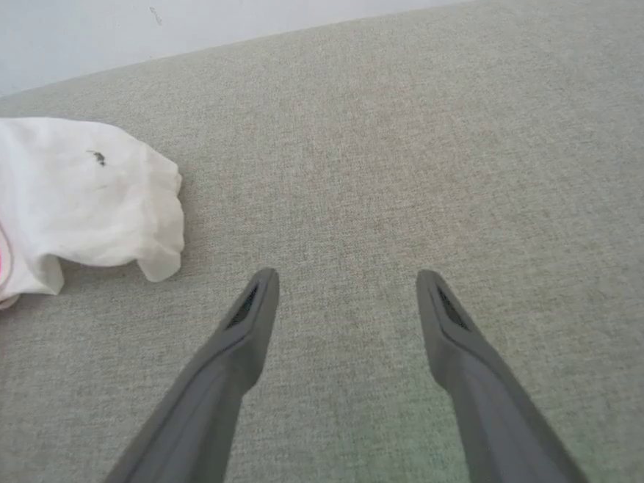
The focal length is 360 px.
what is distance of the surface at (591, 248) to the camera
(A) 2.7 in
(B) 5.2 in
(B)
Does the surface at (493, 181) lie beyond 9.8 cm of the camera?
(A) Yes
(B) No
(A)
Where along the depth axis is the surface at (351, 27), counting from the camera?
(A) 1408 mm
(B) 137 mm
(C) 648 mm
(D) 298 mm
(D)
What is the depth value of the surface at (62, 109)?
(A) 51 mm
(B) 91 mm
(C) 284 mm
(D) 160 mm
(C)
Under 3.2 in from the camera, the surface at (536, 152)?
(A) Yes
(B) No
(B)
